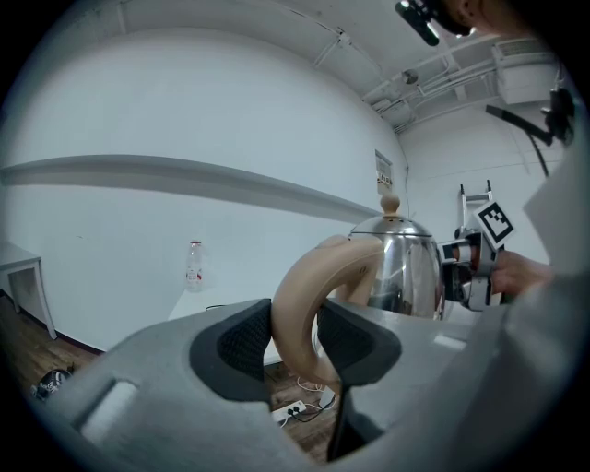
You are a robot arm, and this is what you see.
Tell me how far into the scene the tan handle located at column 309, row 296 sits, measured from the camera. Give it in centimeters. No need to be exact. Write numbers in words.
nine centimetres
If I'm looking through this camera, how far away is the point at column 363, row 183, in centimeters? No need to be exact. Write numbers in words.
one hundred sixteen centimetres
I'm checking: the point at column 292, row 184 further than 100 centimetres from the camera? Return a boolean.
false
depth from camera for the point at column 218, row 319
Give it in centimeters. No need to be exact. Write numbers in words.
seven centimetres
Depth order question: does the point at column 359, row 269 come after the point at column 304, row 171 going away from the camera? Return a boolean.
false
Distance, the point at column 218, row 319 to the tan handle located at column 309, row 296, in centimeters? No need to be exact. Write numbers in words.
six centimetres
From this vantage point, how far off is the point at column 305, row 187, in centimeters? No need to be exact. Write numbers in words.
eighty-nine centimetres
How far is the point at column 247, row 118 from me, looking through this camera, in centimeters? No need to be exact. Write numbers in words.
sixty-seven centimetres
